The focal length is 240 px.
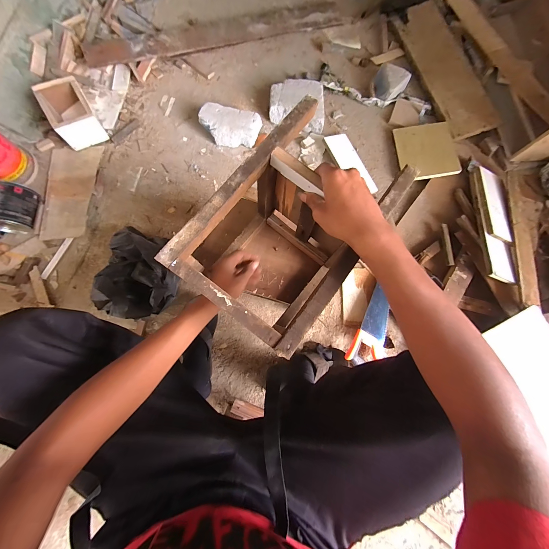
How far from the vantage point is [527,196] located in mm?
819

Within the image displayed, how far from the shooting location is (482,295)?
0.73 metres

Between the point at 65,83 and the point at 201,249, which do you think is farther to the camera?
the point at 65,83

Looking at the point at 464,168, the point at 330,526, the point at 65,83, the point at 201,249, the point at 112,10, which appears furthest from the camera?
the point at 112,10

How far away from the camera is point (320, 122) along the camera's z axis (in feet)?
2.83

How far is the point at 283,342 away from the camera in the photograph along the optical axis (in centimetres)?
28.9

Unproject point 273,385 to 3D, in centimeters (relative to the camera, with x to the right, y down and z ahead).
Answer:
(-0.2, 18.0, 38.5)

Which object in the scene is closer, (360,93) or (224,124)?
(224,124)

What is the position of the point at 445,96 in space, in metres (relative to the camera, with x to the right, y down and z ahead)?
(0.671, -0.698, 0.925)

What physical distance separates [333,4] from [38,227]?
1490 mm

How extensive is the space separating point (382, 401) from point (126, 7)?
1.63m

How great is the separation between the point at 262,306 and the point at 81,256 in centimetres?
60.0

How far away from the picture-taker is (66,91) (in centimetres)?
75.8

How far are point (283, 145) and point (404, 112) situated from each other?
2.875ft

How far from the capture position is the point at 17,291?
711 millimetres

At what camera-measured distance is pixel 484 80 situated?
960 millimetres

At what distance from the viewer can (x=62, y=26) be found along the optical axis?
2.827ft

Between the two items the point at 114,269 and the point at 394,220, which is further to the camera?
the point at 394,220

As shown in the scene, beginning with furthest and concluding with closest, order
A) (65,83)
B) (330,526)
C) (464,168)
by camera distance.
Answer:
(464,168)
(65,83)
(330,526)

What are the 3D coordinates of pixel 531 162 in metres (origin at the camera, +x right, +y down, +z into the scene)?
(0.953, -0.416, 0.876)

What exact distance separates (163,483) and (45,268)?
752mm

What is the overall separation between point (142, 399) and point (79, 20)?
140.9 cm

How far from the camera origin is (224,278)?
1.377 feet
